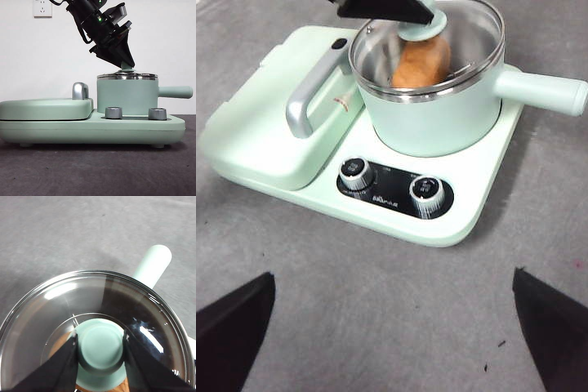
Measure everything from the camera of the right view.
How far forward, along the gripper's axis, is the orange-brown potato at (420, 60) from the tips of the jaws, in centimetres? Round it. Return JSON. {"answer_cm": 29}
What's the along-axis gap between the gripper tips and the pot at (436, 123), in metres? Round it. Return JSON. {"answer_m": 0.26}
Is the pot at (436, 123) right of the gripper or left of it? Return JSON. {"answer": "right"}
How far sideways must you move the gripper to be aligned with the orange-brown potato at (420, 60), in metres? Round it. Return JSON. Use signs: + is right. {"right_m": 0.03}
